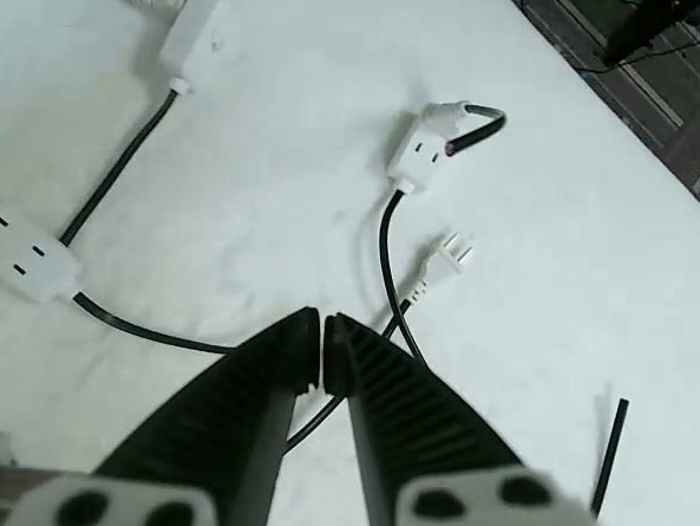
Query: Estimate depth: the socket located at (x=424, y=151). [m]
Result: 0.31 m
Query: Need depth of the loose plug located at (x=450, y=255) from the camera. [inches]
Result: 12 in
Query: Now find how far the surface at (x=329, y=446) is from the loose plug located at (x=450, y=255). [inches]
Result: 5 in
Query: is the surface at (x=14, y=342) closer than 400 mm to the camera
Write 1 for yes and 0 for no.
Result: 1
